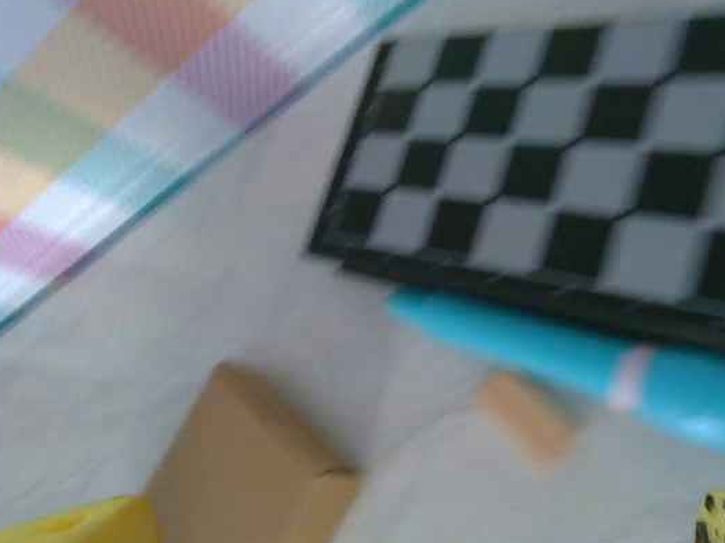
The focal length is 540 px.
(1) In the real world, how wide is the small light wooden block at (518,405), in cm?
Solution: 3.1 cm.
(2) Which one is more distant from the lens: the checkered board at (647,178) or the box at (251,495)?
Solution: The box.
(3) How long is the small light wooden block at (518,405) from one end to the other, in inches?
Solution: 2.3 in.
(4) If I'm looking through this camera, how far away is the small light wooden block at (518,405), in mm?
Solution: 317 mm.
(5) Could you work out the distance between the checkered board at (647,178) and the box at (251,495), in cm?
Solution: 31.7 cm.
